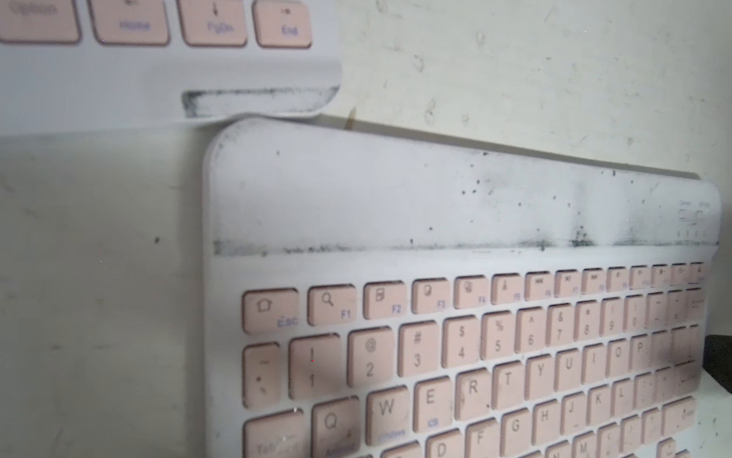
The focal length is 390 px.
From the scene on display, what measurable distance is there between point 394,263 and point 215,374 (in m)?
0.05

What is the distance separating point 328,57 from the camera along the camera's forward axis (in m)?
0.10

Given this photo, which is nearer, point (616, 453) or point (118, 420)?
point (118, 420)

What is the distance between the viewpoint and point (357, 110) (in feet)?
0.36

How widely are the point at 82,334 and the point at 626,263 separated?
7.28 inches

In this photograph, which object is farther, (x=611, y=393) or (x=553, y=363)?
(x=611, y=393)

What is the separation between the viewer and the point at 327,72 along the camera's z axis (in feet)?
0.33

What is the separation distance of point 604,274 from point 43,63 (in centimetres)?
17.9

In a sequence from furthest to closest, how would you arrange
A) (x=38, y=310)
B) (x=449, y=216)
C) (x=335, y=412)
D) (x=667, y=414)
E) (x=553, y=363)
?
(x=667, y=414) → (x=553, y=363) → (x=449, y=216) → (x=335, y=412) → (x=38, y=310)

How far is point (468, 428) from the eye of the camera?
4.72 inches

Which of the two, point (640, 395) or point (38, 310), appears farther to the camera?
point (640, 395)

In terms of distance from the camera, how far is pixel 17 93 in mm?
63

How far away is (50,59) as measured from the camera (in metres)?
0.07

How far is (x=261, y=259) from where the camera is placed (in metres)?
0.09

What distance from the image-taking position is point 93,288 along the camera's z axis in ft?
0.24

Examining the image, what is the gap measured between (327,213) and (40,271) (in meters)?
0.06

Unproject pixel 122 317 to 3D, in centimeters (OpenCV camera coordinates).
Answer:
(-5.1, 1.7, 7.5)

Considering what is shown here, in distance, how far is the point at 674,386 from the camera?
196mm

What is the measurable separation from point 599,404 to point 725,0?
0.643 feet

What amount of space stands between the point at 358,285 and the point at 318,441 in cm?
3.7

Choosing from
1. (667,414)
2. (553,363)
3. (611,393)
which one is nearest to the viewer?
(553,363)

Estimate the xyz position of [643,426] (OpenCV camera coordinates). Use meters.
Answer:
(0.119, 0.081, 0.181)

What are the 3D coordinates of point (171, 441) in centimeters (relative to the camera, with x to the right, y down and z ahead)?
(-4.4, 4.5, 8.1)
